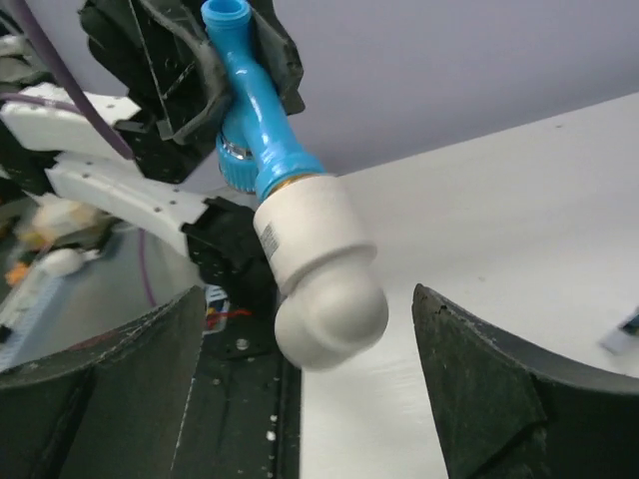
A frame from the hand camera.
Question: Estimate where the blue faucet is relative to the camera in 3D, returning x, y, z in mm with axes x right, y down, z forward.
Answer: [-23, -36, 154]

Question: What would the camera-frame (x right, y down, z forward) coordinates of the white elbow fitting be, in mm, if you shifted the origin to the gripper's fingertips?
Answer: [8, 3, -29]

